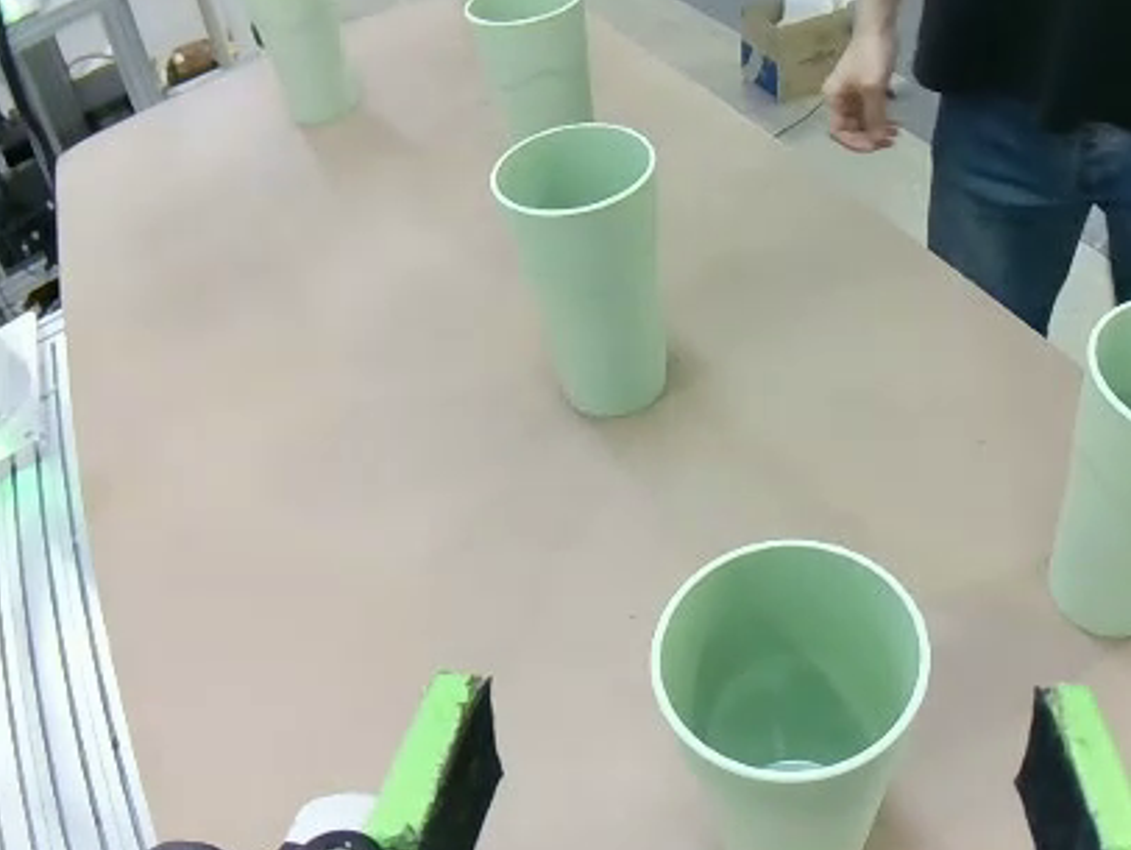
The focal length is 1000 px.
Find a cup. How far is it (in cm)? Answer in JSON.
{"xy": [784, 714], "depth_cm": 38.1}
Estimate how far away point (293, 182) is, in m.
0.844
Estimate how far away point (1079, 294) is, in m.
2.024
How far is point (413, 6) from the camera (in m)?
1.103
